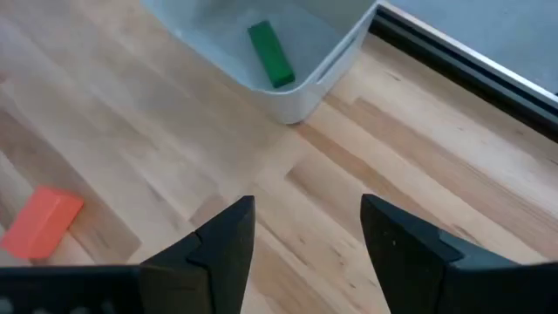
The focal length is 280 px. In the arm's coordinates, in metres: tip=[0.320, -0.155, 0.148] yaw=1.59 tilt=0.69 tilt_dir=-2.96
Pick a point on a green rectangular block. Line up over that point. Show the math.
Green rectangular block: pixel (266, 43)
Where the gripper would land: (319, 232)
Error right in the picture ~ -0.049 m
Error up in the picture ~ 0.195 m
Picture right, in the arm's axes = (cos(yaw), sin(yaw)) = (cos(1.59), sin(1.59)) = (-0.019, 1.000)
Picture up, in the arm's axes = (-sin(yaw), cos(yaw)) = (-1.000, -0.019)
Move = error right * picture right + error up * picture up = -0.049 * (-0.019, 1.000) + 0.195 * (-1.000, -0.019) = (-0.194, -0.053) m
Goal = tip + move = (0.320, -0.155) + (-0.194, -0.053) = (0.126, -0.208) m
Length of the move = sqrt((-0.194)**2 + (-0.053)**2) = 0.201 m
Lined up before the move (within 0.02 m)? 0.201 >= 0.02, so no
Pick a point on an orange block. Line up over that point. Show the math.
Orange block: pixel (31, 238)
Where the gripper would land: (319, 232)
Error right in the picture ~ -0.256 m
Error up in the picture ~ -0.007 m
Picture right, in the arm's axes = (cos(yaw), sin(yaw)) = (cos(1.59), sin(1.59)) = (-0.019, 1.000)
Picture up, in the arm's axes = (-sin(yaw), cos(yaw)) = (-1.000, -0.019)
Move = error right * picture right + error up * picture up = -0.256 * (-0.019, 1.000) + (-0.007) * (-1.000, -0.019) = (0.012, -0.256) m
Goal = tip + move = (0.320, -0.155) + (0.012, -0.256) = (0.332, -0.411) m
Length of the move = sqrt(0.012**2 + (-0.256)**2) = 0.256 m
Lined up before the move (within 0.02 m)? 0.256 >= 0.02, so no
